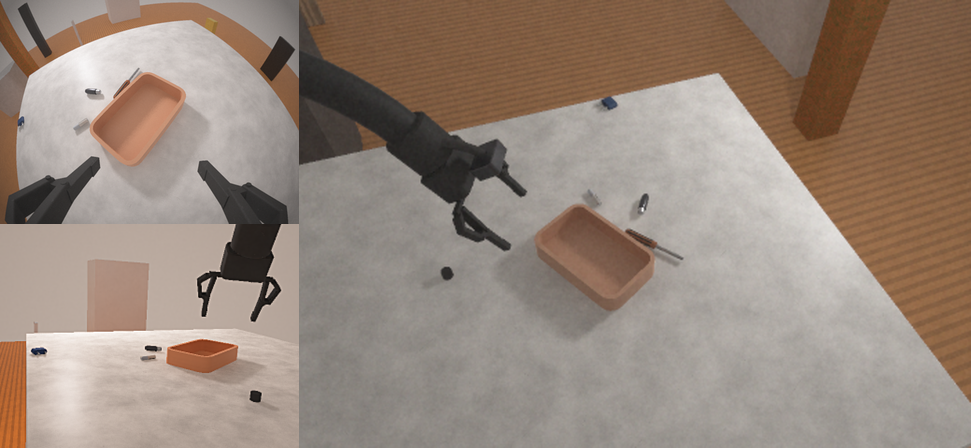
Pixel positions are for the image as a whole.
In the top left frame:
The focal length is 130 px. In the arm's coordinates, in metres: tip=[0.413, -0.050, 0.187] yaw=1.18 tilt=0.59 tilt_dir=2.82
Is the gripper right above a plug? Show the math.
Plug: pixel (93, 91)
Spot straight below the gripper: (152, 172)
Gap right in the image ≈ -0.164 m
Gap up in the image ≈ 0.189 m
Image right, in the arm's axes = (cos(yaw), sin(yaw)) = (cos(1.18), sin(1.18)) = (0.381, 0.925)
Image up, in the arm's axes = (-sin(yaw), cos(yaw)) = (-0.925, 0.381)
Move = gap right · image right + gap up · image up = -0.164 · (0.381, 0.925) + 0.189 · (-0.925, 0.381) = (-0.237, -0.080) m
Target = tip + move = (0.413, -0.050) + (-0.237, -0.080) = (0.176, -0.130) m
Distance to move = √((-0.237)² + (-0.080)²) = 0.250 m
Lined up (within 0.02 m)? 0.250 ≥ 0.02, so no
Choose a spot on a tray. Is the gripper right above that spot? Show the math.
Tray: pixel (137, 118)
Spot straight below the gripper: (152, 172)
Gap right in the image ≈ -0.034 m
Gap up in the image ≈ 0.118 m
Image right, in the arm's axes = (cos(yaw), sin(yaw)) = (cos(1.18), sin(1.18)) = (0.381, 0.925)
Image up, in the arm's axes = (-sin(yaw), cos(yaw)) = (-0.925, 0.381)
Move = gap right · image right + gap up · image up = -0.034 · (0.381, 0.925) + 0.118 · (-0.925, 0.381) = (-0.122, 0.014) m
Target = tip + move = (0.413, -0.050) + (-0.122, 0.014) = (0.291, -0.036) m
Distance to move = √((-0.122)² + 0.014²) = 0.123 m
Lined up (within 0.02 m)? 0.123 ≥ 0.02, so no
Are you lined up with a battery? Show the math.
Battery: pixel (80, 124)
Spot straight below the gripper: (152, 172)
Gap right in the image ≈ -0.176 m
Gap up in the image ≈ 0.093 m
Image right, in the arm's axes = (cos(yaw), sin(yaw)) = (cos(1.18), sin(1.18)) = (0.381, 0.925)
Image up, in the arm's axes = (-sin(yaw), cos(yaw)) = (-0.925, 0.381)
Move = gap right · image right + gap up · image up = -0.176 · (0.381, 0.925) + 0.093 · (-0.925, 0.381) = (-0.153, -0.127) m
Target = tip + move = (0.413, -0.050) + (-0.153, -0.127) = (0.260, -0.177) m
Distance to move = √((-0.153)² + (-0.127)²) = 0.199 m
Lined up (within 0.02 m)? 0.199 ≥ 0.02, so no
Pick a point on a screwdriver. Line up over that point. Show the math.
Screwdriver: pixel (125, 84)
Spot straight below the gripper: (152, 172)
Gap right in the image ≈ -0.075 m
Gap up in the image ≈ 0.211 m
Image right, in the arm's axes = (cos(yaw), sin(yaw)) = (cos(1.18), sin(1.18)) = (0.381, 0.925)
Image up, in the arm's axes = (-sin(yaw), cos(yaw)) = (-0.925, 0.381)
Move = gap right · image right + gap up · image up = -0.075 · (0.381, 0.925) + 0.211 · (-0.925, 0.381) = (-0.224, 0.011) m
Target = tip + move = (0.413, -0.050) + (-0.224, 0.011) = (0.189, -0.039) m
Distance to move = √((-0.224)² + 0.011²) = 0.224 m
Lined up before moving (within 0.02 m)? 0.224 ≥ 0.02, so no
